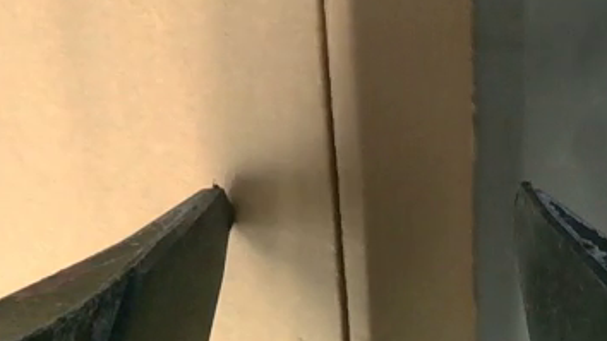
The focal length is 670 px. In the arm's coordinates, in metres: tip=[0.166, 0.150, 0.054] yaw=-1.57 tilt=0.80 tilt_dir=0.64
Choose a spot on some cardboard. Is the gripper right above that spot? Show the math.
Cardboard: pixel (67, 62)
Spot straight below the gripper: (372, 201)
Offset right in the picture ≈ -0.079 m
Offset up in the picture ≈ 0.025 m
Picture right, in the arm's axes = (cos(yaw), sin(yaw)) = (cos(-1.57), sin(-1.57)) = (0.001, -1.000)
Picture up, in the arm's axes = (-sin(yaw), cos(yaw)) = (1.000, 0.001)
Move = offset right × picture right + offset up × picture up = -0.079 × (0.001, -1.000) + 0.025 × (1.000, 0.001) = (0.025, 0.079) m
Target = tip + move = (0.166, 0.150) + (0.025, 0.079) = (0.191, 0.229) m
Length of the move = √(0.025² + 0.079²) = 0.083 m
Lined up (within 0.02 m)? 0.083 ≥ 0.02, so no
